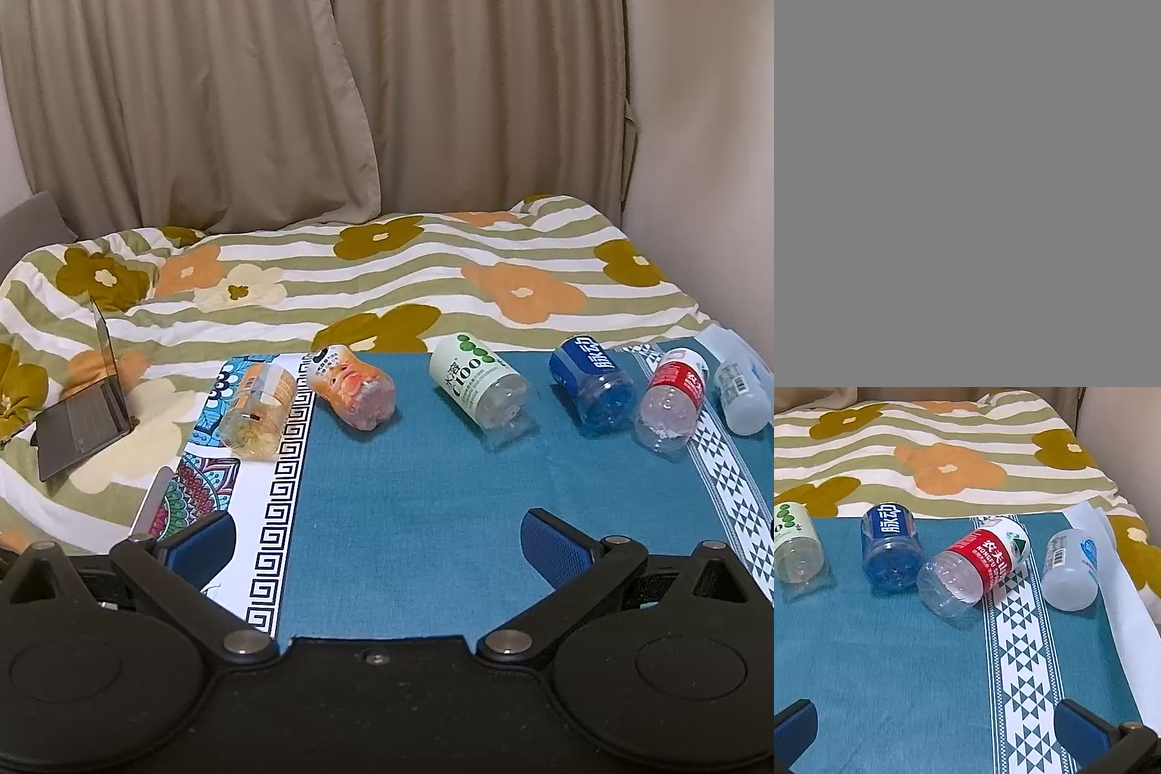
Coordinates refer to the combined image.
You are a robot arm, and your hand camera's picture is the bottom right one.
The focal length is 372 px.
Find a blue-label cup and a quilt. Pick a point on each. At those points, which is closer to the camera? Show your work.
Blue-label cup: pixel (889, 548), depth ≈ 36.0 cm
Quilt: pixel (876, 444), depth ≈ 92.2 cm
Compare the depths: 36.0 < 92.2
Answer: blue-label cup
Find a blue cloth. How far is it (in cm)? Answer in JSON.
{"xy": [876, 668], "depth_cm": 34.0}
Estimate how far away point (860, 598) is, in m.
0.396
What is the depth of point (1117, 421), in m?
1.008
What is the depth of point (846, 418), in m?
1.135
